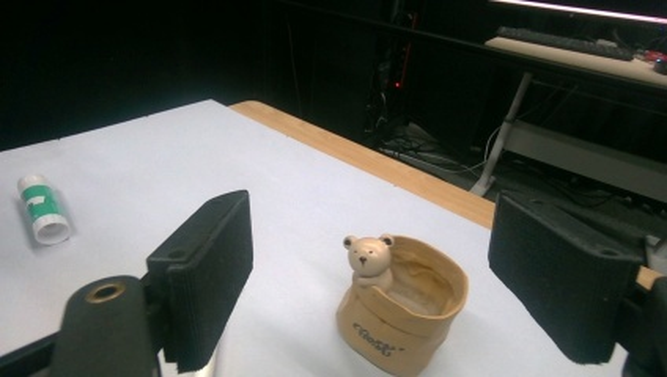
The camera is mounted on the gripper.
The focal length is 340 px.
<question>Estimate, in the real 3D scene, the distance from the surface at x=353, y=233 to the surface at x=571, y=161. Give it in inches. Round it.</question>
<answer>About 62 in</answer>
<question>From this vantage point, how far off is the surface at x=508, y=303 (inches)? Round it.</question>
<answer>About 13 in</answer>
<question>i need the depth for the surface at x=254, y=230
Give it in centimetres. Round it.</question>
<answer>About 37 cm</answer>
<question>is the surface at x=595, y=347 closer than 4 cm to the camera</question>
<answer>No</answer>
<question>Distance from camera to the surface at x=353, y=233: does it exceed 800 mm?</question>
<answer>No</answer>
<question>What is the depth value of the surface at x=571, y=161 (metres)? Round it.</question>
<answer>About 1.54 m</answer>
